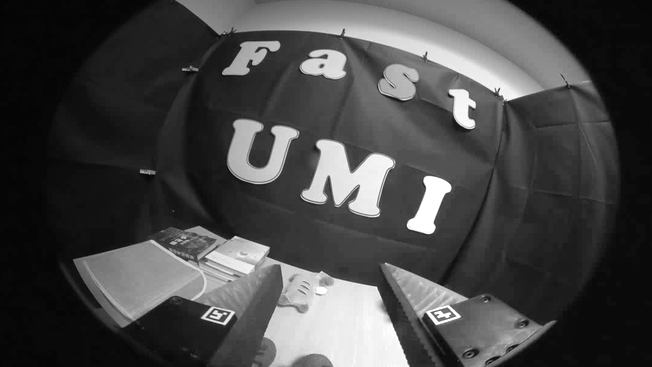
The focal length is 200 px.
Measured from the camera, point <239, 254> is 61 cm away.
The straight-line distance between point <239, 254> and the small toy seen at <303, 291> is 26 cm.
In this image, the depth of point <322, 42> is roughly 84 cm.
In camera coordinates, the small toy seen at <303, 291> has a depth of 53 cm.
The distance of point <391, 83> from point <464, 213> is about 82 cm.
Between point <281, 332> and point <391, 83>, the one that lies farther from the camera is point <391, 83>.
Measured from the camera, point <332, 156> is 85 cm away.
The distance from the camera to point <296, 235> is 86 cm.
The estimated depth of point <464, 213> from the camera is 81 cm.
